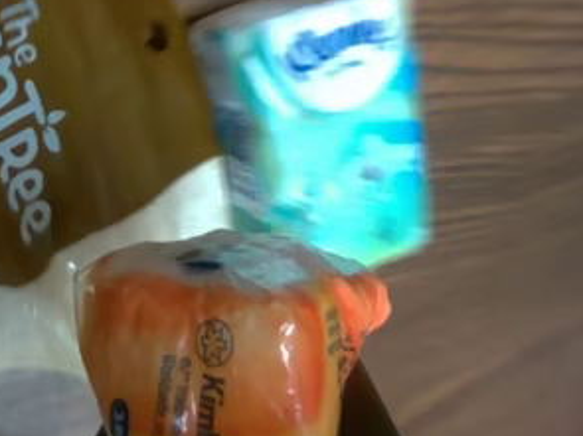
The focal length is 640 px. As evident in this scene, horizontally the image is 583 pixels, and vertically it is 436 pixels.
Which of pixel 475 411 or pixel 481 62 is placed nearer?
pixel 481 62

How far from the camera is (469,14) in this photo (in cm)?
20.4

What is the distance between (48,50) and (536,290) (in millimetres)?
227

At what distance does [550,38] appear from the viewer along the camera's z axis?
229 millimetres

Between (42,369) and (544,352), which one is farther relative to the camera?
(544,352)

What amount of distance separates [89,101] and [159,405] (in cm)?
7.9

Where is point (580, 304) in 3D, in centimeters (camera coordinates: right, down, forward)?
(12.4, 3.7, 30.1)

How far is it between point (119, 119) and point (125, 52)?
0.014 meters

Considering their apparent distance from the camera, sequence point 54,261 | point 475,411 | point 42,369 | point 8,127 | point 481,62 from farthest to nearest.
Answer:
point 475,411
point 481,62
point 42,369
point 54,261
point 8,127

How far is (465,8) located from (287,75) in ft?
0.297

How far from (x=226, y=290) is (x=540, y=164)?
21.0cm

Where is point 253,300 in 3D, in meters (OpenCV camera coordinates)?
(-0.004, 0.008, 0.067)

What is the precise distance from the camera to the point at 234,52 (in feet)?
0.443

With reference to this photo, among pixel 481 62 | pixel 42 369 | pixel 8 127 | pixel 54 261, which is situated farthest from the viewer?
pixel 481 62

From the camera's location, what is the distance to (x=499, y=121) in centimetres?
22.9

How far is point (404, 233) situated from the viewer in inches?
6.83

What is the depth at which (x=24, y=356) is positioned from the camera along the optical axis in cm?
15.6

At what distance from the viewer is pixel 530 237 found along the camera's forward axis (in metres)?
0.263

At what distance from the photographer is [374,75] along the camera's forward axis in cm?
15.0

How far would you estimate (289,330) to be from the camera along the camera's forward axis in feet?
0.218

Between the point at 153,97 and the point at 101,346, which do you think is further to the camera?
the point at 153,97

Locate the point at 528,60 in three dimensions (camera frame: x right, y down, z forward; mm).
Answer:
(80, -54, 227)

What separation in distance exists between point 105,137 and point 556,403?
0.268 meters
